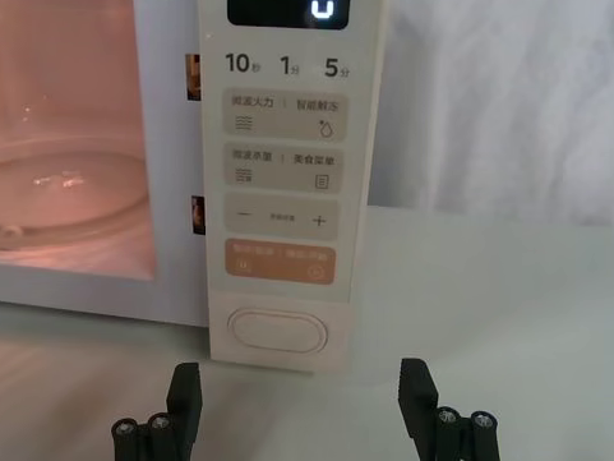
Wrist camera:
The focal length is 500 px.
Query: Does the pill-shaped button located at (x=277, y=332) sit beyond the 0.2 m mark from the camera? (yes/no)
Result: yes
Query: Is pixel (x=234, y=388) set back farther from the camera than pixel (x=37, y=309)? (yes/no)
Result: no
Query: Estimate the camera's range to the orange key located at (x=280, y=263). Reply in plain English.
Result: The orange key located at (x=280, y=263) lies at roughly 0.268 m from the camera.
